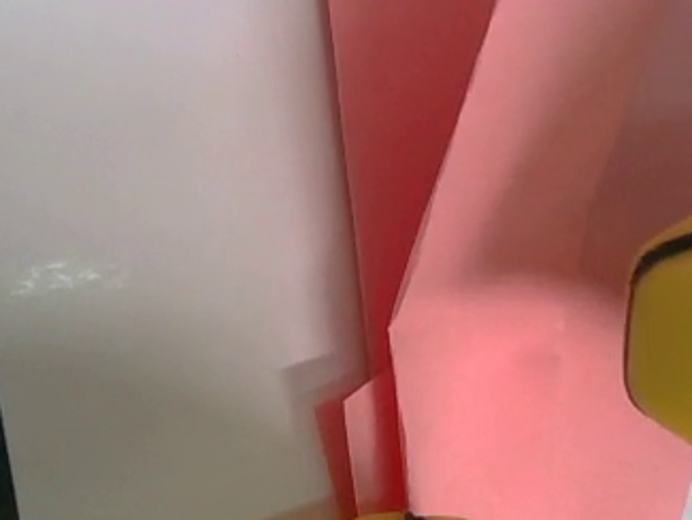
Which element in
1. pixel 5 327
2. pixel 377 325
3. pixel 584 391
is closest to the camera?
pixel 5 327

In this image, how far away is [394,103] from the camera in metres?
0.103

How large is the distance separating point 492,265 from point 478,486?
28mm

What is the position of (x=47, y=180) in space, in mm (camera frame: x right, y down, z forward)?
(-26, -7, 76)

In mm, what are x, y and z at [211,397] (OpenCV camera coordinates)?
(-13, 14, 86)

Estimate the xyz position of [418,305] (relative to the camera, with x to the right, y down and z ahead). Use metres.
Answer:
(0.008, 0.005, 0.097)

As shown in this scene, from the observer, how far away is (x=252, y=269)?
0.295 ft

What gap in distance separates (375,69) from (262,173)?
21 millimetres

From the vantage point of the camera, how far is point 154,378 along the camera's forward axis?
3.24 inches

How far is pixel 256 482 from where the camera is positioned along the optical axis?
8.9cm

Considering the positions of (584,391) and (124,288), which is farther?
(584,391)

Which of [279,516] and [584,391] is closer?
[279,516]

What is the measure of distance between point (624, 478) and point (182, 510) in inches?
2.97

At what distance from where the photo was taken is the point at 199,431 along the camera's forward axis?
0.279 feet

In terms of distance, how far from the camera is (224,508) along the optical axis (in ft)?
0.284

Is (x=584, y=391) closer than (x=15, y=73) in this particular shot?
No

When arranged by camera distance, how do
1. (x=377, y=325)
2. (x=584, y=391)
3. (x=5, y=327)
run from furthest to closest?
(x=584, y=391)
(x=377, y=325)
(x=5, y=327)

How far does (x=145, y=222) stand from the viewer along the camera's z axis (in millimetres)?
82

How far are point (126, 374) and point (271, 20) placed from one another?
4.1 cm

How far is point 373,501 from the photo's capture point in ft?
0.323

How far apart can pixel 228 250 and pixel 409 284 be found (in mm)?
21

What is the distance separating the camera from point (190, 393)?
0.278 ft
